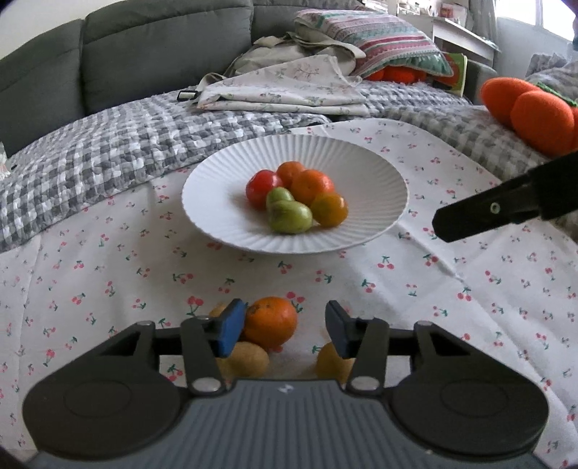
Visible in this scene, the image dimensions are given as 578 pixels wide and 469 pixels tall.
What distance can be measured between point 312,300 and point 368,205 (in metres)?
0.10

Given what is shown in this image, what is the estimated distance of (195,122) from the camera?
36.2cm

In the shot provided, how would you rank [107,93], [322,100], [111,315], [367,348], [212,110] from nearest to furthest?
[367,348], [111,315], [212,110], [322,100], [107,93]

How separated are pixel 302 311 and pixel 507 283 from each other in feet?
0.63

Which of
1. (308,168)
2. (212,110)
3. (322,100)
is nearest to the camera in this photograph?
(308,168)

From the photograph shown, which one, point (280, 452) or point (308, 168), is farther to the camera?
point (308, 168)

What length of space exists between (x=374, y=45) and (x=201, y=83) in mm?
445

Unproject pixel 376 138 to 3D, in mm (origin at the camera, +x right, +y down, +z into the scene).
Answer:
(139, -159, 374)

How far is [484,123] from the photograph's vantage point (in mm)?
330

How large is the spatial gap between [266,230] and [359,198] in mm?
99

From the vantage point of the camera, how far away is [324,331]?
0.17m

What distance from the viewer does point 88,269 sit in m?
0.22

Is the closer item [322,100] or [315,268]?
[315,268]

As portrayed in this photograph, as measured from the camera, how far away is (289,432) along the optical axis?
0.04 meters

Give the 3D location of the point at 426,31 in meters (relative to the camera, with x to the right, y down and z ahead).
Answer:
(0.721, -1.073, 0.909)

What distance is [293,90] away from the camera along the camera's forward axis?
0.47 metres

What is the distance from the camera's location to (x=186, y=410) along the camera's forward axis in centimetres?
5.0

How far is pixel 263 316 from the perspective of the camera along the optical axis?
0.15 m

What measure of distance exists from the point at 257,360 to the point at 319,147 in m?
0.26

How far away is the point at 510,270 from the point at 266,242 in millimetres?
230

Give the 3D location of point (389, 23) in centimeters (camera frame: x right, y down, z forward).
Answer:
(28.7, -60.4, 51.5)

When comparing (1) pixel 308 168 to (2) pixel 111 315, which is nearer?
(2) pixel 111 315

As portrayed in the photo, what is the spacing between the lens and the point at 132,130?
0.34m
